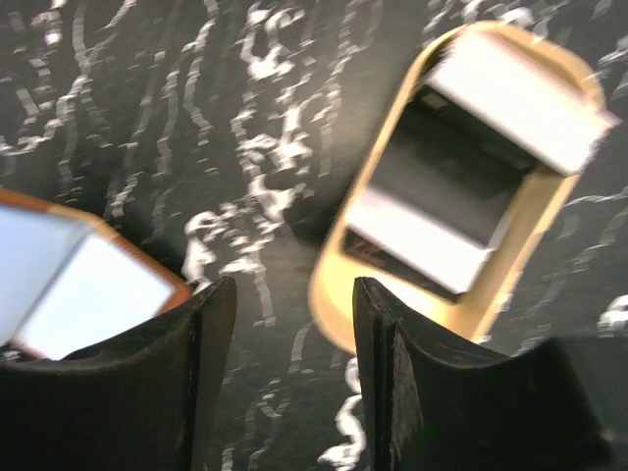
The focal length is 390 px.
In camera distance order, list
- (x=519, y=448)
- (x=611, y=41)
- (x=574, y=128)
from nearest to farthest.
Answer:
(x=519, y=448) → (x=574, y=128) → (x=611, y=41)

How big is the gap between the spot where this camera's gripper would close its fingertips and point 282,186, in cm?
11.6

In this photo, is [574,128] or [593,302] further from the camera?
[593,302]

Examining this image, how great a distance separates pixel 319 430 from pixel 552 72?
27.3 centimetres

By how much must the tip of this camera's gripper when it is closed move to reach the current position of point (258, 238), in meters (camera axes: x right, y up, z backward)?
(-0.030, 0.017, -0.111)

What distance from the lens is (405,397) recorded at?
7.5 centimetres

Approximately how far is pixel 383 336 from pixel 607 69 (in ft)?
0.797

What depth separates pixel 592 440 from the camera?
0.032 m

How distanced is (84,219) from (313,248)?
0.141 m

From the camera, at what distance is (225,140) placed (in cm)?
24.8

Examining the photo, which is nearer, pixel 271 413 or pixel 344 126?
pixel 344 126

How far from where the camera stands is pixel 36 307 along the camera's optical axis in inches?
9.17

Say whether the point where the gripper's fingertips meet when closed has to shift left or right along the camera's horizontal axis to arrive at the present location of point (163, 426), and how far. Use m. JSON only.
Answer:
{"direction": "left", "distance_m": 0.021}

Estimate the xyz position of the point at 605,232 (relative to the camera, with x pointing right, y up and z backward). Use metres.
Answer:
(0.189, 0.005, -0.248)

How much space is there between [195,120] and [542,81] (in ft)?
0.639

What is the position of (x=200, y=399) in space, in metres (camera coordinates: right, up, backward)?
(-0.029, -0.041, -0.097)

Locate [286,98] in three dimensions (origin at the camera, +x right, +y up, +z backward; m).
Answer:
(-0.018, 0.088, -0.242)

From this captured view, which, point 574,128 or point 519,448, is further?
point 574,128

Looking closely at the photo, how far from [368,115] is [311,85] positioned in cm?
4.0

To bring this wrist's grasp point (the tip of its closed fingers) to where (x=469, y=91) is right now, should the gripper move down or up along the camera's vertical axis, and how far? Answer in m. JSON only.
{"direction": "up", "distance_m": 0.086}

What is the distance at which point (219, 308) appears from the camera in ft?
0.387

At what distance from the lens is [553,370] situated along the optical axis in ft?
0.118

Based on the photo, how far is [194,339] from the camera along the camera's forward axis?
0.306ft

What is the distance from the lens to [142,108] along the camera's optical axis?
24.7cm

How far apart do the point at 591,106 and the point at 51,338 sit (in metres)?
0.327

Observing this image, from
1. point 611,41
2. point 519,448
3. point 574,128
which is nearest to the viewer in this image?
point 519,448

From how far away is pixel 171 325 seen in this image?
9.3cm
